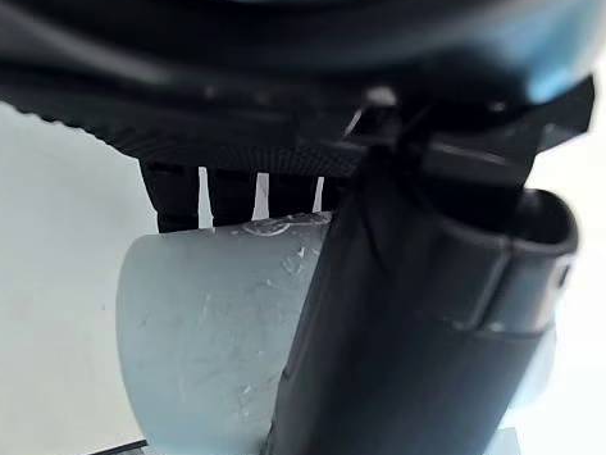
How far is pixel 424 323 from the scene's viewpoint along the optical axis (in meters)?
0.05

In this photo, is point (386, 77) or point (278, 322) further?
point (278, 322)

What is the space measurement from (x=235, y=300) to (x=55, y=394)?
29.1 cm

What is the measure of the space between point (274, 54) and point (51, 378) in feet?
1.12

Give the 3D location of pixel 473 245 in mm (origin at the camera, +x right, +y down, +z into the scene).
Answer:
(19, 2, 44)

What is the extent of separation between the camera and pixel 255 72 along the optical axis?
0.05 m

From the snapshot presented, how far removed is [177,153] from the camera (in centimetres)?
8.6

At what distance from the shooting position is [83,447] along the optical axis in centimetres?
31.8

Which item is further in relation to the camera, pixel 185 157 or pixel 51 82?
pixel 185 157

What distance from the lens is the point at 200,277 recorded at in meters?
0.10

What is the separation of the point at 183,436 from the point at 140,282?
42 millimetres

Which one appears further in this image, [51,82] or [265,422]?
[265,422]

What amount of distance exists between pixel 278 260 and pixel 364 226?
5.4 centimetres

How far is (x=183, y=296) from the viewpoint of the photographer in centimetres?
10.1

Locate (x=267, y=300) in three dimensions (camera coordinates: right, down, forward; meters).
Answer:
(-0.009, 0.019, 0.100)

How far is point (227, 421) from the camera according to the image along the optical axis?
93mm

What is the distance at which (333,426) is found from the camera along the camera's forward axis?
59mm

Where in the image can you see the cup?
(205, 351)
